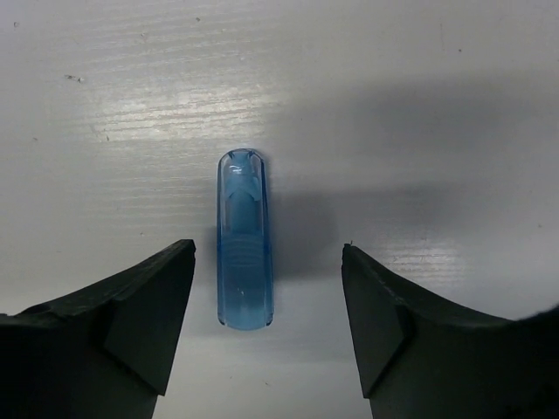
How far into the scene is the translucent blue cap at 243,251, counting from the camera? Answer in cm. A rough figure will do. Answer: 15 cm.
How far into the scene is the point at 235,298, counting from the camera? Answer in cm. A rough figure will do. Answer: 16 cm.
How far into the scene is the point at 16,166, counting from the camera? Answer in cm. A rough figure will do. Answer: 16 cm.
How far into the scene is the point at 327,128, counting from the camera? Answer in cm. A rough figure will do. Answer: 15 cm.
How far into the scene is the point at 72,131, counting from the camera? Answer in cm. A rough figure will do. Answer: 16 cm.
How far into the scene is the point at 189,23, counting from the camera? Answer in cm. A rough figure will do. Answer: 14 cm.
